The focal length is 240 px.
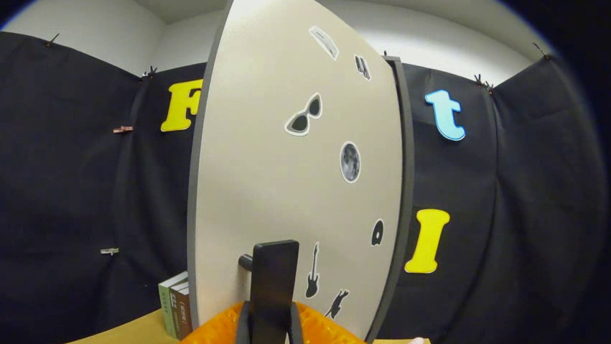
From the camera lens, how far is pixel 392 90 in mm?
380

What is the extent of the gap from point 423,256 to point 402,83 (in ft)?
2.569

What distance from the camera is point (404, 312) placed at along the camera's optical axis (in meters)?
0.806

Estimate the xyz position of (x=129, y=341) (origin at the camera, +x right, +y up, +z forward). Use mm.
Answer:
(-577, -641, 411)

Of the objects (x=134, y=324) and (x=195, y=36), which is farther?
(x=195, y=36)

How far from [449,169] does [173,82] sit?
1.375 metres

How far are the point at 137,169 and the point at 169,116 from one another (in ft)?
1.103

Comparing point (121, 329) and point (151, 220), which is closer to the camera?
point (121, 329)

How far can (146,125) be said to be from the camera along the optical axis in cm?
98.0

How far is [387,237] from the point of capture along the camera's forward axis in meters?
0.334

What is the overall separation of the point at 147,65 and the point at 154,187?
0.978 meters

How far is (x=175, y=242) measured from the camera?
0.901 meters

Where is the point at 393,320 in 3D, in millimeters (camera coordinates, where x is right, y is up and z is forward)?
(437, -732, 804)

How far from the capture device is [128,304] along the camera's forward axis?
77.8 centimetres

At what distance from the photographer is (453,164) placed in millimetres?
858

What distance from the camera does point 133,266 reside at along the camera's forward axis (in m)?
0.867
